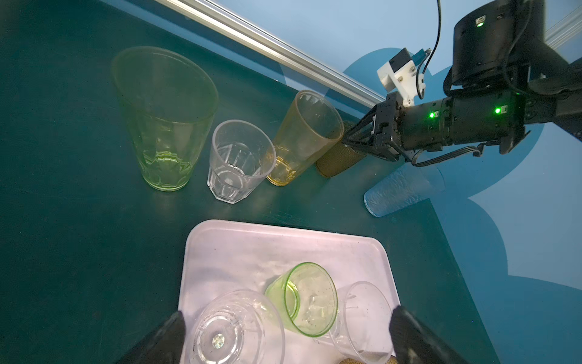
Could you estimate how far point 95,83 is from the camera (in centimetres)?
27.8

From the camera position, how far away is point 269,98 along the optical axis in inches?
17.57

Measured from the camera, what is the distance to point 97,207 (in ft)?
0.74

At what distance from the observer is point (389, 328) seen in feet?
0.30

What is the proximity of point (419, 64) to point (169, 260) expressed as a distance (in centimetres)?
40.7

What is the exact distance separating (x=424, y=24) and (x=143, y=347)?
62.9 centimetres

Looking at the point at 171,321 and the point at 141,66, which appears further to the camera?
the point at 141,66

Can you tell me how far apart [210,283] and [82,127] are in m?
0.24

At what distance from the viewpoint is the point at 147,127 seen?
17.0 centimetres

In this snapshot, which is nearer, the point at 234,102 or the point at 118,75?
the point at 118,75

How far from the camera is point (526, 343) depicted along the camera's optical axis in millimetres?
456

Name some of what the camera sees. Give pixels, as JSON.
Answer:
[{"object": "pale blue glass", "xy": [400, 192]}, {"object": "short clear glass", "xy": [232, 331]}]

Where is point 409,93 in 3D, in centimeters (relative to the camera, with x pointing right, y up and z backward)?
(17.5, 13.3, -29.1)

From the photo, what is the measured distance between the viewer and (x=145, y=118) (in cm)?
16.2

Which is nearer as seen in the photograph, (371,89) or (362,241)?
(362,241)

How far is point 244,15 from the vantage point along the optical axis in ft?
1.28

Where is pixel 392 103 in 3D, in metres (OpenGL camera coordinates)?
(0.138, 0.110, -0.268)

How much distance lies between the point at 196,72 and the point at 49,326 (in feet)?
0.82
